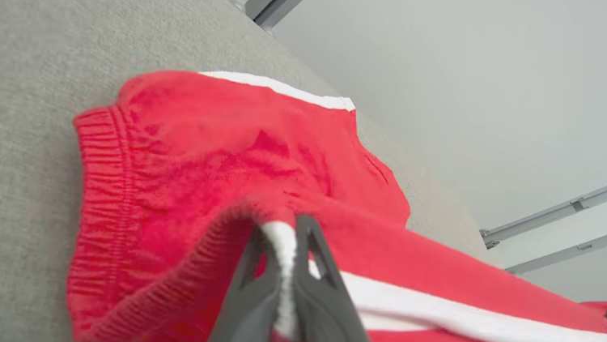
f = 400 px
* **depth of the ribbed waistband at (99, 189):** 162 millimeters.
* **camera-to-point at (123, 94) distance:** 189 millimeters.
* **the point at (532, 26) depth:** 723 millimeters.
